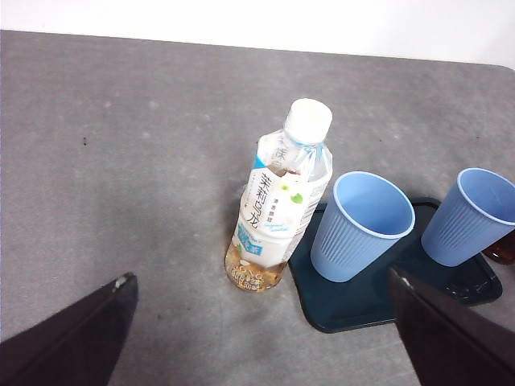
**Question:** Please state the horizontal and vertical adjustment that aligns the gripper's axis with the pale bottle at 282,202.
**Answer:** 13 mm right, then 32 mm down

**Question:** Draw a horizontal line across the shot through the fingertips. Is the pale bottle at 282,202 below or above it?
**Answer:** above

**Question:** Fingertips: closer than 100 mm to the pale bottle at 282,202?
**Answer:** nope

